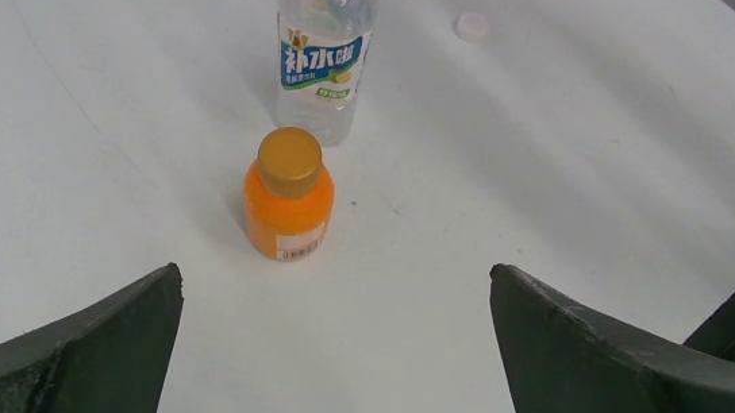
Exceeds 1.1 inches in width: the orange bottle? Answer: yep
distance the orange bottle seen at [287, 186] and the small white cap seen at [473, 26]
Give it in inches. Answer: 12.9
